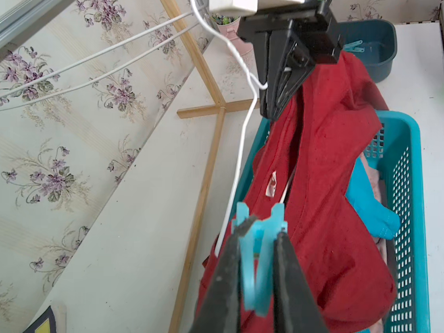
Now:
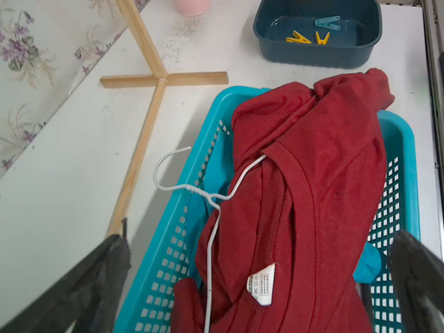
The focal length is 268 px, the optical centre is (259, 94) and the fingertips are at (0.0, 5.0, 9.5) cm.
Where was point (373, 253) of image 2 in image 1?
[389, 213]
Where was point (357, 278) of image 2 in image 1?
[372, 230]
